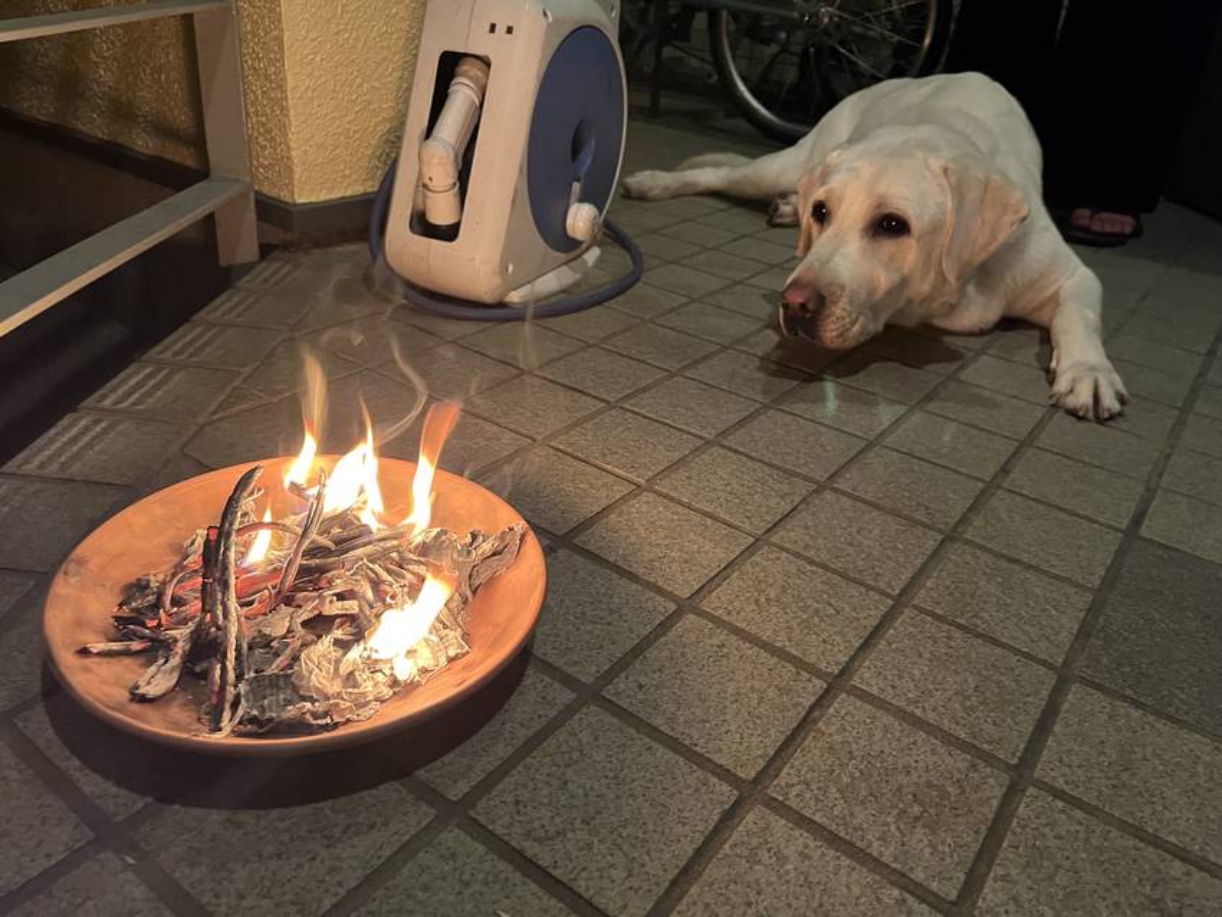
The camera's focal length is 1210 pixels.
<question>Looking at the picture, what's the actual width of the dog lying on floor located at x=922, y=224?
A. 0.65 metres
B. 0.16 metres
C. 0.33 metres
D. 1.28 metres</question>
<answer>C</answer>
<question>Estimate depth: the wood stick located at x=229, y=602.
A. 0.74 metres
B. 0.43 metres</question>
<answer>A</answer>
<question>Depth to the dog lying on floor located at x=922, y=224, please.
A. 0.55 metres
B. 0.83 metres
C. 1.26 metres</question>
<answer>C</answer>
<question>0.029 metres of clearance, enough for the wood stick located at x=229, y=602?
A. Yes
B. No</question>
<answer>A</answer>
